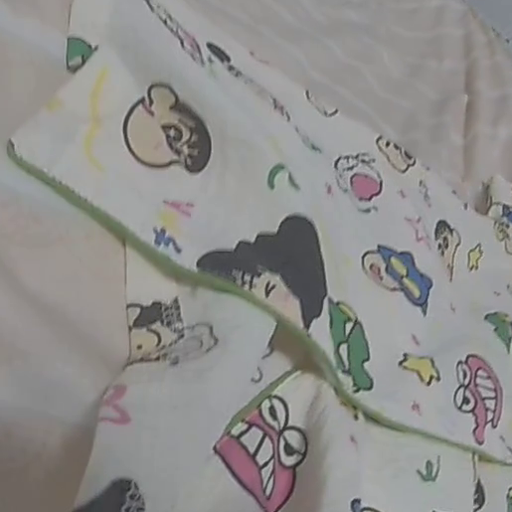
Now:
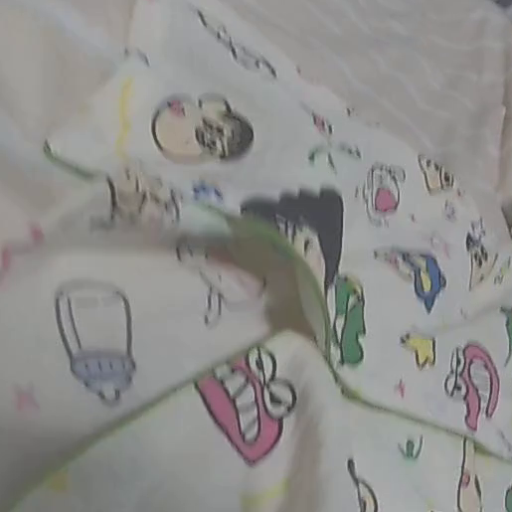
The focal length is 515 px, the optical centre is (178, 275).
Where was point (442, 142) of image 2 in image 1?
[404, 130]
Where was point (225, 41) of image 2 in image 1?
[166, 27]
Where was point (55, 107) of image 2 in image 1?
out of view
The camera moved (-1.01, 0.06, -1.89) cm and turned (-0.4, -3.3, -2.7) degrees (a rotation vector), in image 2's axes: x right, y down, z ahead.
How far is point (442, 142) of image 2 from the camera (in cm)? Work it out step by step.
Match in image 1: (404, 130)
Lens distortion: too large to triangulate
Depth ≈ 43.8 cm
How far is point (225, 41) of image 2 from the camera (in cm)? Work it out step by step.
Match in image 1: (166, 27)
Lens distortion: too large to triangulate
Depth ≈ 23.3 cm
